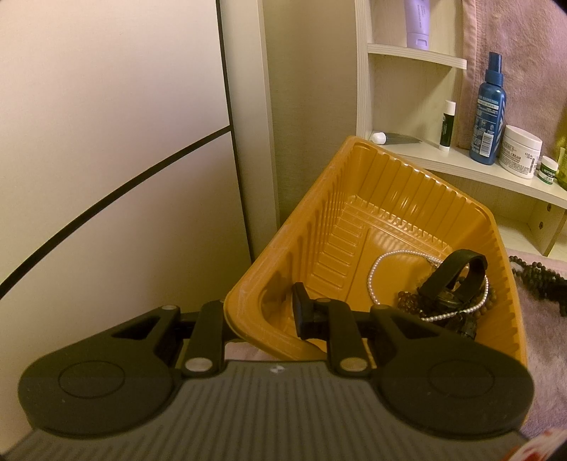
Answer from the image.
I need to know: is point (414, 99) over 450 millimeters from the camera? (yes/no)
No.
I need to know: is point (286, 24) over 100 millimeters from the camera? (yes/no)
Yes.
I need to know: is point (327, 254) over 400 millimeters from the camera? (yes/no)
No.
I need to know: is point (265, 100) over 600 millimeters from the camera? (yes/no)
No.
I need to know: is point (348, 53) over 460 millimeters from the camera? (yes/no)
No.
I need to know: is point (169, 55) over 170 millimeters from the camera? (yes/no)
Yes.
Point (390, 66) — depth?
291 millimeters.
